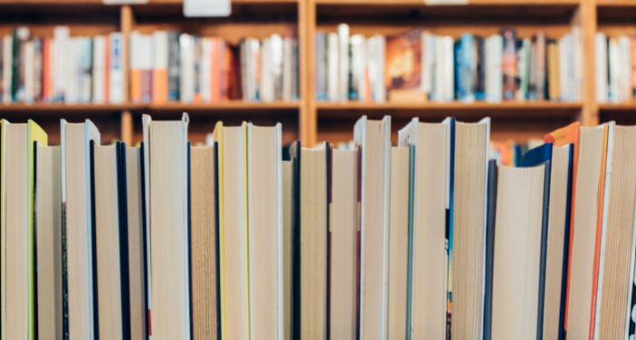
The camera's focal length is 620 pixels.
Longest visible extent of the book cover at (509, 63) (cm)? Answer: 23.5 cm.
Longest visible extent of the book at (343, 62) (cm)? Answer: 25.0 cm.
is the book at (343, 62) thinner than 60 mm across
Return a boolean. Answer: True
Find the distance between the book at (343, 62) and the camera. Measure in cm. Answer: 202.8 cm.
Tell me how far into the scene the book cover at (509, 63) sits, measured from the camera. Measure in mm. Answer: 2045 mm.
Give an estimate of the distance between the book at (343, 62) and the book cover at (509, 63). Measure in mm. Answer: 548 mm.
